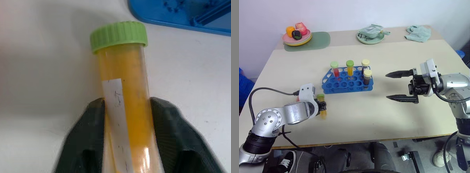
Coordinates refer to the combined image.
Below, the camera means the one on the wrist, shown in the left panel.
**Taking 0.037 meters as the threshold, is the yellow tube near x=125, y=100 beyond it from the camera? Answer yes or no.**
yes

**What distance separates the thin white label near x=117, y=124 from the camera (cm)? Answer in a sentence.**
In this image, the depth of the thin white label near x=117, y=124 is roughly 9.4 centimeters.

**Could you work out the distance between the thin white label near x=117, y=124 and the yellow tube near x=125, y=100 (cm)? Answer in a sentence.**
distance from the thin white label near x=117, y=124 to the yellow tube near x=125, y=100 is roughly 1.6 centimeters

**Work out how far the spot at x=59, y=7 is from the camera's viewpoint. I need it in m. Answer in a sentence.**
The z-distance from the camera to the spot at x=59, y=7 is 0.101 meters.

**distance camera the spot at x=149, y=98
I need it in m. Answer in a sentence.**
The distance from the camera to the spot at x=149, y=98 is 0.099 meters.

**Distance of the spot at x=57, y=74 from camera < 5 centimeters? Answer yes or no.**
no

